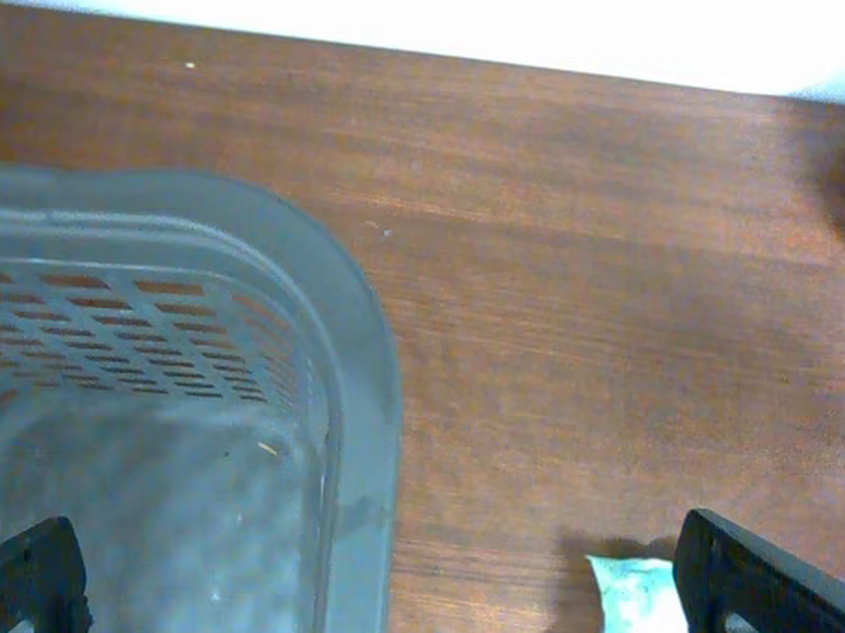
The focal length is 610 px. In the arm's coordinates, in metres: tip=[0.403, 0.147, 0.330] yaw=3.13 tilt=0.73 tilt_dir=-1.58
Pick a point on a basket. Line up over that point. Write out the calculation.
Basket: at (325, 316)
Going straight down, the gripper lands at: (379, 530)
Error right in the picture ≈ -0.016 m
Error up in the picture ≈ 0.058 m
Picture right, in the arm's axes = (cos(yaw), sin(yaw)) = (cos(3.13), sin(3.13)) = (-1.000, 0.012)
Picture up, in the arm's axes = (-sin(yaw), cos(yaw)) = (-0.012, -1.000)
Move = error right · picture right + error up · picture up = -0.016 · (-1.000, 0.012) + 0.058 · (-0.012, -1.000) = (0.015, -0.058) m
New position = tip + move = (0.403, 0.147) + (0.015, -0.058) = (0.418, 0.089) m
Length of the move = √(0.015² + (-0.058)²) = 0.060 m
Lined up before the move (within 0.02 m)? 0.060 ≥ 0.02, so no
